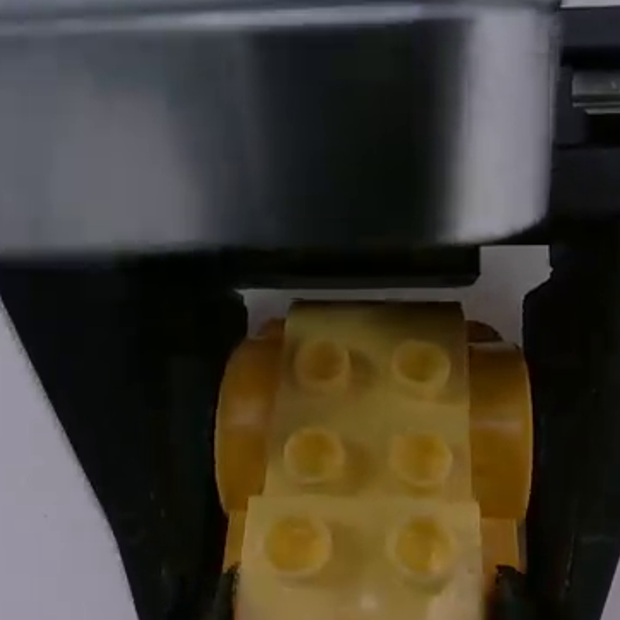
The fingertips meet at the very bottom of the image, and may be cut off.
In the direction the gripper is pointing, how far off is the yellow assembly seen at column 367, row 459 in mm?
About 12 millimeters

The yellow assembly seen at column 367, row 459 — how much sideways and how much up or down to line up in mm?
Right: 0 millimeters and up: 17 millimeters

